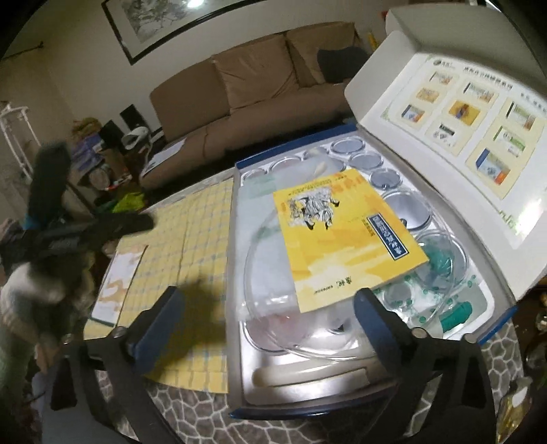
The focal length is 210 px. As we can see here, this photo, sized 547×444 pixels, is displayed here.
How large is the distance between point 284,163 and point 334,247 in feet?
0.740

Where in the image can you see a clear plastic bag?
(270, 270)

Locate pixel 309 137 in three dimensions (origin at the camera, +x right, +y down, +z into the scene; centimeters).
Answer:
(8.1, -18.0, 39.5)

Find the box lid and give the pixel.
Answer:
(462, 120)

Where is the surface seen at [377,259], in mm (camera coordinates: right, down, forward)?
(101, 30, 177)

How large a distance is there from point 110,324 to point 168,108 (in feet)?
5.218

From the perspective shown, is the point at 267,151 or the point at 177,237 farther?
the point at 177,237

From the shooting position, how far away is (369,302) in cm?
9.0

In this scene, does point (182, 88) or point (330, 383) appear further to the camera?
point (182, 88)

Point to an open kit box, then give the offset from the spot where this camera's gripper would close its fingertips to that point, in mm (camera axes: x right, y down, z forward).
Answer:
(236, 342), offset (-32, 73, 50)

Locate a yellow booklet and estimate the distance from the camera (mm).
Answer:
[342,236], 212 mm

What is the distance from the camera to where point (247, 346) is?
6.93 inches

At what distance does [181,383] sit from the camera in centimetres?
24.4

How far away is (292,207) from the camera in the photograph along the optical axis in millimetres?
272

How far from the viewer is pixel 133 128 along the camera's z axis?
145.4 cm

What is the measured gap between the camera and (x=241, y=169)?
41.4cm

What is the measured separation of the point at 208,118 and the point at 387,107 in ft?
4.578

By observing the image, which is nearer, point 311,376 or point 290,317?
point 311,376

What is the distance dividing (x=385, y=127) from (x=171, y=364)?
540mm

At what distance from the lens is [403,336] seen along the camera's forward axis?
6.3cm

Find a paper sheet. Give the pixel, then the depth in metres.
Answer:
(116, 283), 0.468 metres

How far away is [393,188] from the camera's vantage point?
9.83 inches
